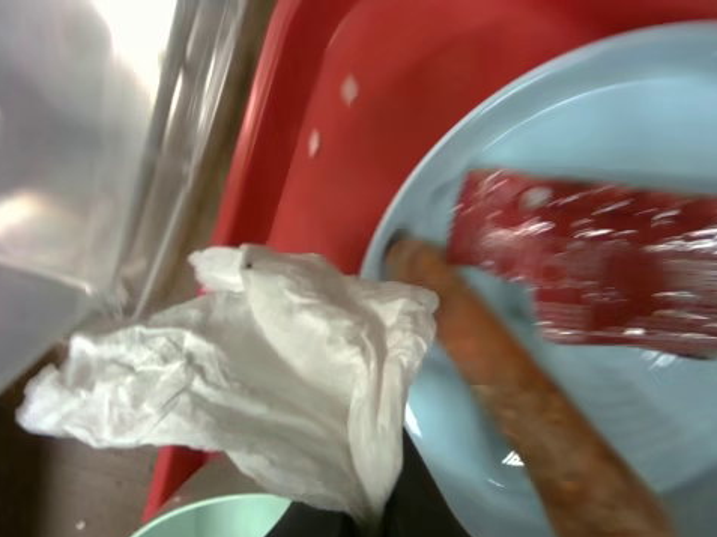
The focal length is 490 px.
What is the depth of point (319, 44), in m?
0.139
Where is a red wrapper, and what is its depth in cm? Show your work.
Location: (677, 273)
Opposite edges: (640, 347), (658, 191)
Size in pixels = √((658 - 640)² + (347 - 191)²) = 157 px
Real size ≈ 4.9 cm
Depth = focal length × real size / size in pixels = 490 × 4.9 / 157 = 15.3 cm
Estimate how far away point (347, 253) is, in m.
0.161
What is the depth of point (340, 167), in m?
0.153
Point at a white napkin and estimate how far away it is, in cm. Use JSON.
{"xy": [262, 375], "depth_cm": 8.5}
